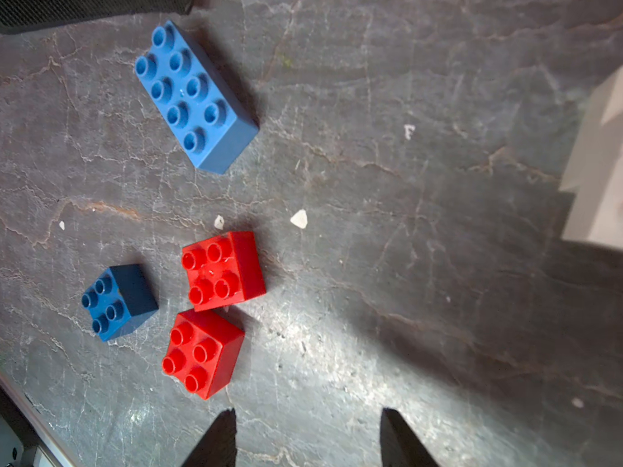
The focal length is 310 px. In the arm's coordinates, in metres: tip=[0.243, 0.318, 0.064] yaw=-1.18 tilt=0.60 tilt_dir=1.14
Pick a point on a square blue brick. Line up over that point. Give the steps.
Square blue brick: at (120, 302)
Going straight down, the gripper lands at: (353, 370)
Error right in the image ~ -0.130 m
Error up in the image ~ 0.022 m
Image right, in the arm's axes = (cos(yaw), sin(yaw)) = (cos(-1.18), sin(-1.18)) = (0.381, -0.925)
Image up, in the arm's axes = (-sin(yaw), cos(yaw)) = (0.925, 0.381)
Move = error right * image right + error up * image up = -0.130 * (0.381, -0.925) + 0.022 * (0.925, 0.381) = (-0.029, 0.129) m
Goal = tip + move = (0.243, 0.318) + (-0.029, 0.129) = (0.214, 0.447) m
Length of the move = sqrt((-0.029)**2 + 0.129**2) = 0.132 m
Lined up to begin with (within 0.02 m)? 0.132 >= 0.02, so no
